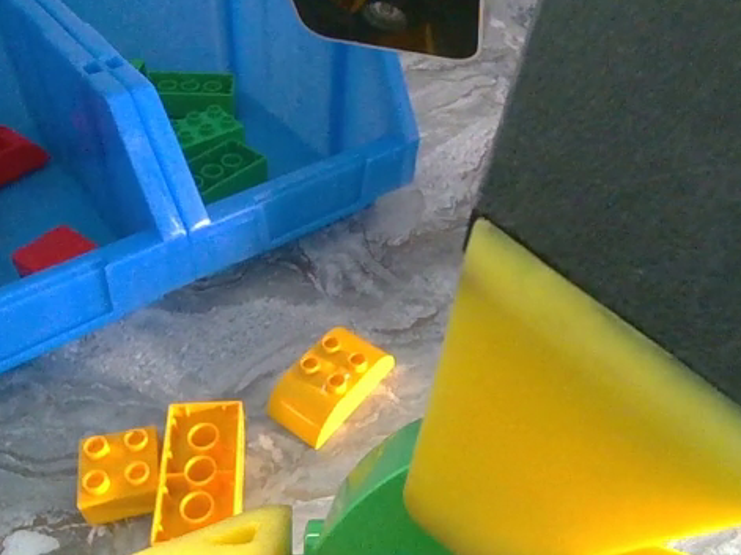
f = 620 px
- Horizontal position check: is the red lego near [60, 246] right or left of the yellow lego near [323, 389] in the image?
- Left.
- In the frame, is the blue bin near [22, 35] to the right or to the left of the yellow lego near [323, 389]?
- Left.
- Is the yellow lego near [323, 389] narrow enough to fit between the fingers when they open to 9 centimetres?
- Yes.
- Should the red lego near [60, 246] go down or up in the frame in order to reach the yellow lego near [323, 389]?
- Down.
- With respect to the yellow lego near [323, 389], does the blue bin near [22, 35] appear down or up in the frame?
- Up.
